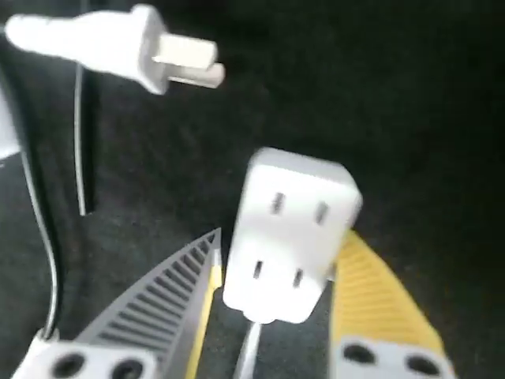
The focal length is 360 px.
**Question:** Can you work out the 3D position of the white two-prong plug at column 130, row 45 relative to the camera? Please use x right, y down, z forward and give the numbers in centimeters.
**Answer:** (-2.6, -3.2, 8.3)

